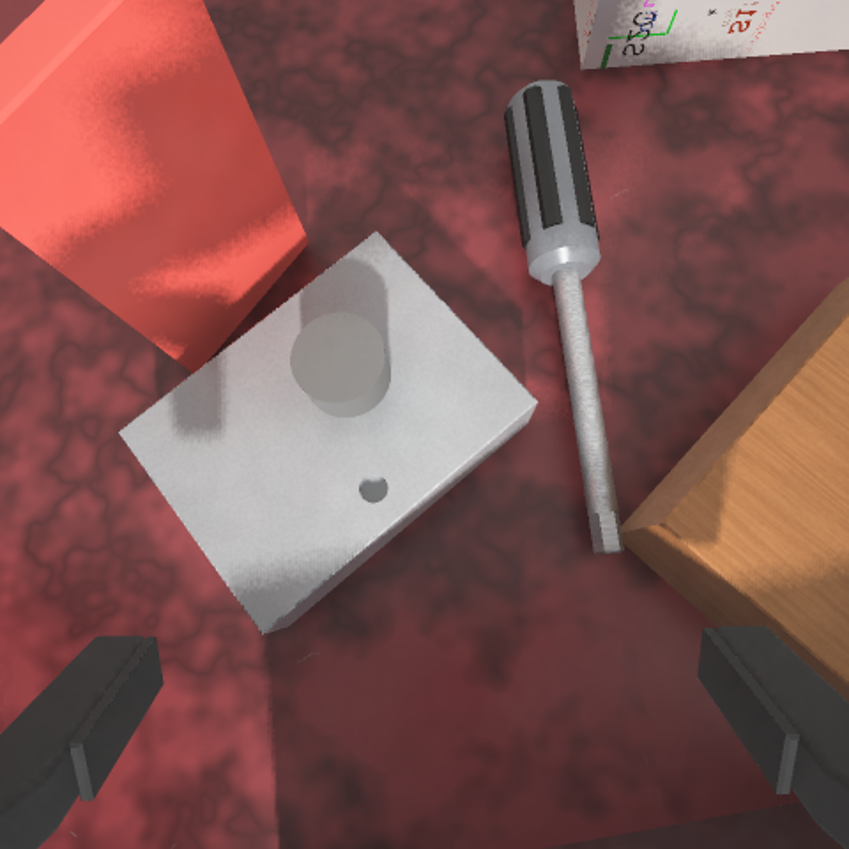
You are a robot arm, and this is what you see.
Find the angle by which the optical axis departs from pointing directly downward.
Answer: 14 degrees
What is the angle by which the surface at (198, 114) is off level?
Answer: 90 degrees
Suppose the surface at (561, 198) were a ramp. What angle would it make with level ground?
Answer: 9 degrees
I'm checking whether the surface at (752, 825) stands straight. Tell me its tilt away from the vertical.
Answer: 0 degrees
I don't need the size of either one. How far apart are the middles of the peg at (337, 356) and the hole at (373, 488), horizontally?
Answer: 0.03 meters
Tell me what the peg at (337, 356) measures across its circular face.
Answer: 0.02 meters
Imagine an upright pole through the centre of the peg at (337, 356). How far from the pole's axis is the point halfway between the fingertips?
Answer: 0.07 meters
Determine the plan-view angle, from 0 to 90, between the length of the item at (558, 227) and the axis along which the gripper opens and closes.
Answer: 87 degrees
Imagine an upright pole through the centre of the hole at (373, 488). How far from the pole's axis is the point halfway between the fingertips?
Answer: 0.04 meters
